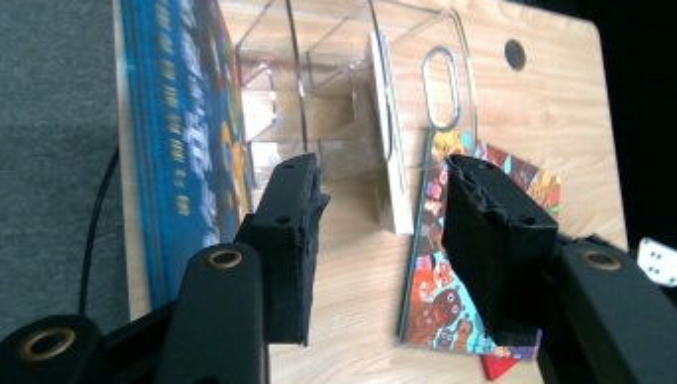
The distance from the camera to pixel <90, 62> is 0.925 meters.
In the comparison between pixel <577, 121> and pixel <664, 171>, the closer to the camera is pixel <577, 121>.
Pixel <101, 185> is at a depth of 0.914 meters.
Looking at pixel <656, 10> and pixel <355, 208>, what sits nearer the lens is pixel <355, 208>.
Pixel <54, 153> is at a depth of 0.878 meters.
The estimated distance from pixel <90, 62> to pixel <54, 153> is 0.213 meters.
